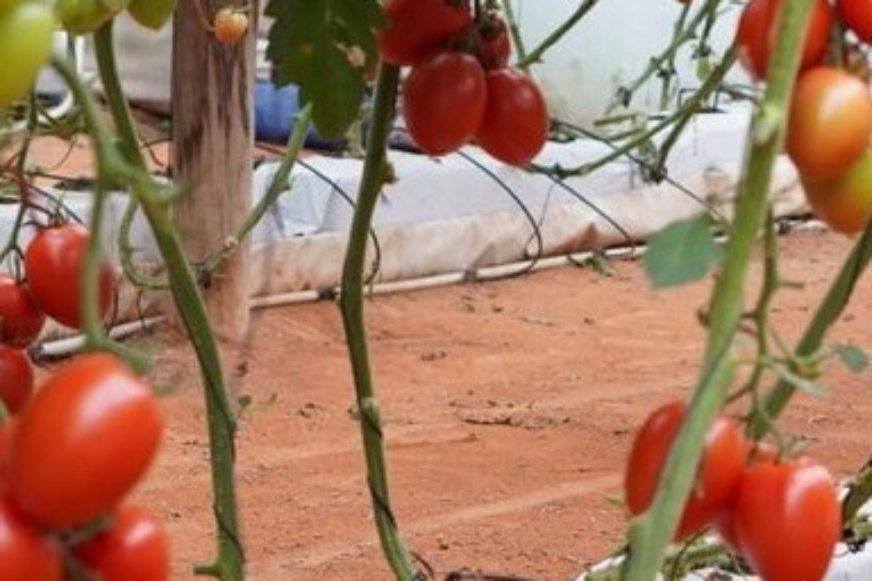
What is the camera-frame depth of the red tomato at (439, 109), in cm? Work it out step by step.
Edges: (444, 51), (444, 155)
Real size parallel to the image plane ~ 6.9 cm
Size in pixels = 155 - 51 = 104 px
Focal length ~ 2380 px
Depth = focal length * real size / size in pixels = 2380 * 6.9 / 104 = 157.9 cm
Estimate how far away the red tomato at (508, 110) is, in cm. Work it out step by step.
Edges: (513, 67), (513, 166)
Real size parallel to the image plane ~ 6.6 cm
Size in pixels = 166 - 67 = 99 px
Depth = focal length * real size / size in pixels = 2380 * 6.6 / 99 = 158.7 cm
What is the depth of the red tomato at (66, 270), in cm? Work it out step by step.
Edges: (69, 222), (70, 329)
Real size parallel to the image plane ~ 7.5 cm
Size in pixels = sqrt((70 - 69)**2 + (329 - 222)**2) = 107 px
Depth = focal length * real size / size in pixels = 2380 * 7.5 / 107 = 166.8 cm
